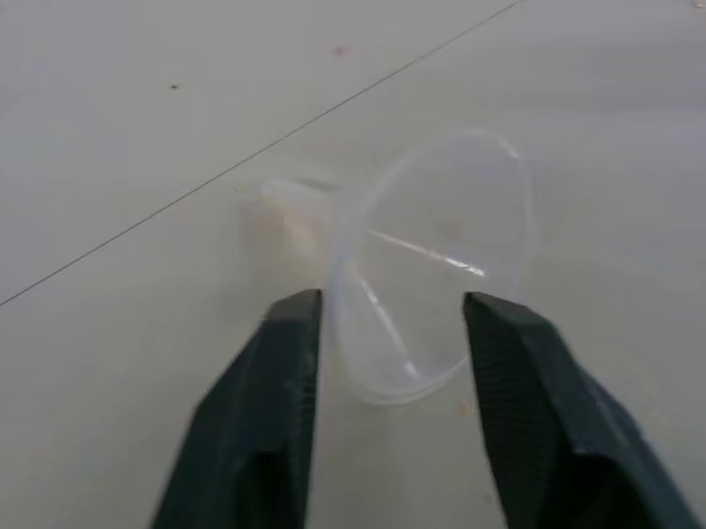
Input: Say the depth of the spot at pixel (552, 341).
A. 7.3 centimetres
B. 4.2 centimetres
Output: A
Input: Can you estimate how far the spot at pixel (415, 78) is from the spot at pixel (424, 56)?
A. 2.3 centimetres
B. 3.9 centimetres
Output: A
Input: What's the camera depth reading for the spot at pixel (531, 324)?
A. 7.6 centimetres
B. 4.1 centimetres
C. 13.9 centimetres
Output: A
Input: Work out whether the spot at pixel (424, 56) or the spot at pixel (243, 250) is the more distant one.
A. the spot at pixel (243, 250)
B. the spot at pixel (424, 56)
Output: B
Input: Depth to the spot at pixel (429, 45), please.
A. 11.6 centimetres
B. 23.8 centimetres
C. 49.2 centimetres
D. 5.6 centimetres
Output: B
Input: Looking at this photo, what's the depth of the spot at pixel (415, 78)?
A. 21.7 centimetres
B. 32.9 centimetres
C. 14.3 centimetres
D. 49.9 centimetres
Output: A
